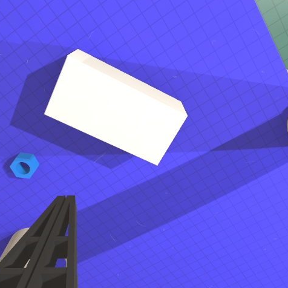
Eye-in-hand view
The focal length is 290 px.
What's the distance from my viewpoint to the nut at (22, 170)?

42.6 cm

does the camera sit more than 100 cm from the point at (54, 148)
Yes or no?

no

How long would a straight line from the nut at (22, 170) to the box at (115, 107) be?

19.1 cm

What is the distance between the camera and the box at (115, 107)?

33.3 cm

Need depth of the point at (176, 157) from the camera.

43.0 cm

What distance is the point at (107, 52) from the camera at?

36.6 cm

